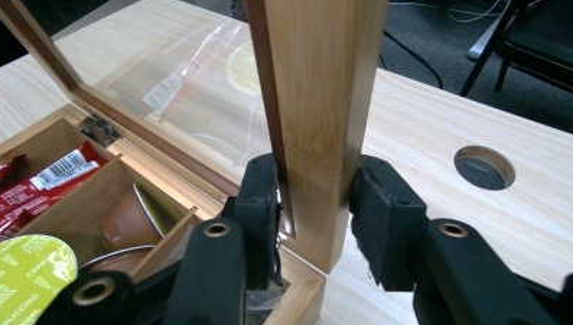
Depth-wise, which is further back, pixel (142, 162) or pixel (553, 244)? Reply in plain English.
Pixel (553, 244) is the more distant one.
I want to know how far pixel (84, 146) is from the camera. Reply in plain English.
Roughly 22.5 centimetres from the viewpoint.
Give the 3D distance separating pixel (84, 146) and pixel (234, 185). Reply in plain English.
That's roughly 13.3 centimetres.
